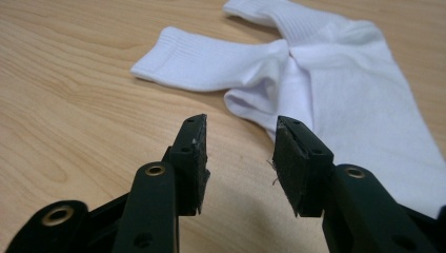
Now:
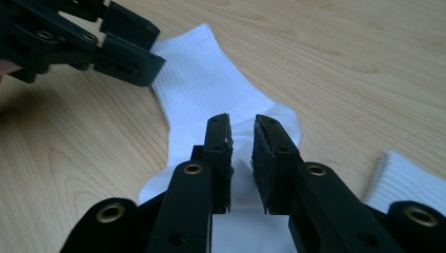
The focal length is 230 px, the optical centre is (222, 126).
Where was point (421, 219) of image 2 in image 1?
on the gripper
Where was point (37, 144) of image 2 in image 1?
out of view
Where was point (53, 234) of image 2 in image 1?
out of view
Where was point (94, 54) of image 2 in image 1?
moved
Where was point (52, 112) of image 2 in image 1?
out of view
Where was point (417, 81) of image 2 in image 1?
out of view
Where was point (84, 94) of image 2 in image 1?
out of view
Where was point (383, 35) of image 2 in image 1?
out of view
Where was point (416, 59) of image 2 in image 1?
out of view
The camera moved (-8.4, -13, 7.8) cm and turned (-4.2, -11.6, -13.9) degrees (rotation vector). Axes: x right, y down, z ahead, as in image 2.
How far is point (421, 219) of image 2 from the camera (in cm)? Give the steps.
In image 1: it moves with the camera, so can't triangulate
Depth ~ 5.7 cm
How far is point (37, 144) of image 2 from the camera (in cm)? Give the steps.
In image 1: out of view, so can't triangulate
Depth ~ 17.0 cm
